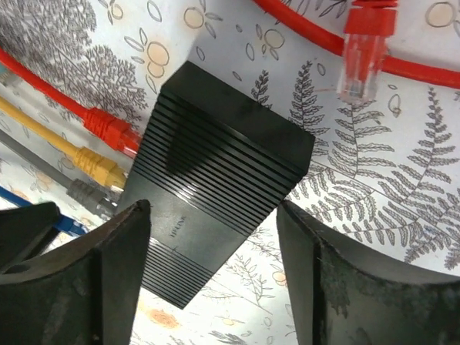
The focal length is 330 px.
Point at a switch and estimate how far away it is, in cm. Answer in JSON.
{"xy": [216, 175], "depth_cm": 14.4}
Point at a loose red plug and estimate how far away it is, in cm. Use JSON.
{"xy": [367, 45], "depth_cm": 10.6}
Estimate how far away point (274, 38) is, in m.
0.130
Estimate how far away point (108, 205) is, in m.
0.212
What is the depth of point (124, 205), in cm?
17.4
